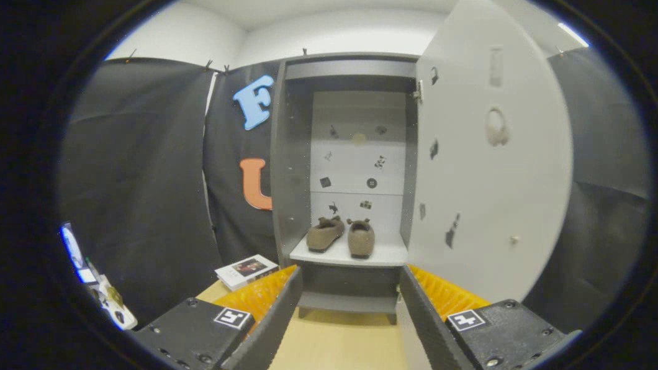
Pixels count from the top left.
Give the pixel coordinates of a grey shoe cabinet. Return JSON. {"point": [287, 170]}
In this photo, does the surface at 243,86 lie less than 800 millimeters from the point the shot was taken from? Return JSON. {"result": false}
